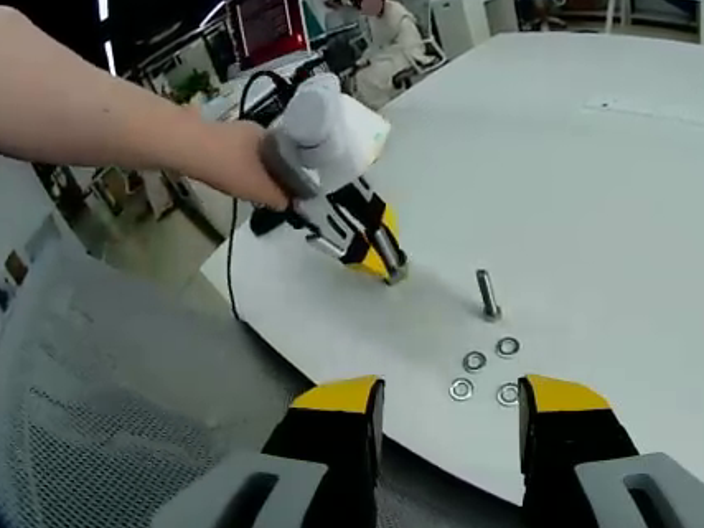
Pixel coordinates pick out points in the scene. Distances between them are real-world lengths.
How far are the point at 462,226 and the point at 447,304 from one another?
10.7 centimetres

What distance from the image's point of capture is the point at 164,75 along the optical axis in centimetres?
437.6

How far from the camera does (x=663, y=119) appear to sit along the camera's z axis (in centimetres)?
34.5

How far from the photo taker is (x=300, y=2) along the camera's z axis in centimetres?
56.7

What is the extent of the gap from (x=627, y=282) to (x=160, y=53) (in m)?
6.34

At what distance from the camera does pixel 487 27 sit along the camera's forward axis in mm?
3003

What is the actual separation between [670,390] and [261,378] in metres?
0.39

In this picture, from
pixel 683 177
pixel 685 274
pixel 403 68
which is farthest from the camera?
pixel 403 68

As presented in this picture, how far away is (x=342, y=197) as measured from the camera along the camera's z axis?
329mm

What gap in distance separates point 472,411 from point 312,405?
0.19m

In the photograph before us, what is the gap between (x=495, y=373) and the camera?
0.25 metres

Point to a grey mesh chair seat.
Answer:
[132, 444]

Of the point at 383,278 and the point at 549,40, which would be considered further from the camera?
the point at 549,40

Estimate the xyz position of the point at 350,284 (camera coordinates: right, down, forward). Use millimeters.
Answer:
(-2, 23, 396)

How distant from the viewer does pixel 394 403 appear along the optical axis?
27.7 centimetres

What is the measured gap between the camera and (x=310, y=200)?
275mm

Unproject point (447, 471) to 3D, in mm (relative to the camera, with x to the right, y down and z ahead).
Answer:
(60, 156, 219)

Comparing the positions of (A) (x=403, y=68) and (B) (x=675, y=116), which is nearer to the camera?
(B) (x=675, y=116)
